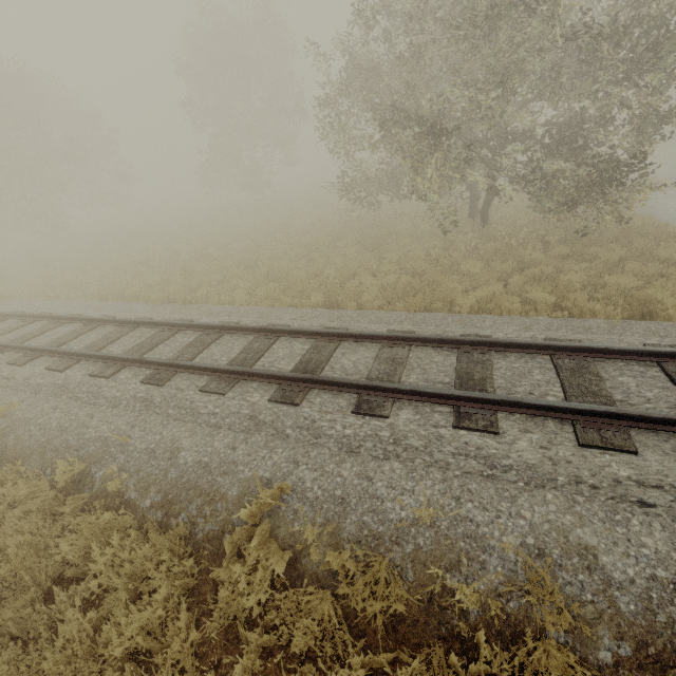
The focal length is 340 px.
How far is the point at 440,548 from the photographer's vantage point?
3.37m

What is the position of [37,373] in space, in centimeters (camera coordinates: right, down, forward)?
(-644, 76, 724)

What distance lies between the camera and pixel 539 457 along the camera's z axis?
392 centimetres

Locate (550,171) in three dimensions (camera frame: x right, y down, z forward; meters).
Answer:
(6.94, -5.43, 11.02)

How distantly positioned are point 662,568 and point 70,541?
6083 millimetres

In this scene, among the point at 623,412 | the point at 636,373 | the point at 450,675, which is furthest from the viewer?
the point at 636,373

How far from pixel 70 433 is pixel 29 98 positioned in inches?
1289

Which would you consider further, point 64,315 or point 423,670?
point 64,315

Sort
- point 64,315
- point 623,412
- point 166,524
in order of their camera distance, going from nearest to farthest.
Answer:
point 623,412, point 166,524, point 64,315

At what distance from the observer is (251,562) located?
357 cm

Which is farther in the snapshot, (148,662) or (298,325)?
(298,325)

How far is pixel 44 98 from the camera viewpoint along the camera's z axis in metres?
31.5

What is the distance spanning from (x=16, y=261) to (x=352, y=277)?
22.5m

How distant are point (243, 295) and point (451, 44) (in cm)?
940

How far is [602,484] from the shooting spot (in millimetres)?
3604

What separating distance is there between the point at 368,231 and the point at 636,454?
1449cm

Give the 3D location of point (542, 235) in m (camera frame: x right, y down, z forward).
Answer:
(6.97, -3.51, 11.53)

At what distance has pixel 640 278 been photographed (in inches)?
343

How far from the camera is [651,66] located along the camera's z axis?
27.3ft

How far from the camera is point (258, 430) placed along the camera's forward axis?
503 cm

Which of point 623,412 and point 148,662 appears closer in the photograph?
point 148,662

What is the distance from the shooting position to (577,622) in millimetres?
2846

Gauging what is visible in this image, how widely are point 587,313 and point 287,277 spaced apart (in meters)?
8.72
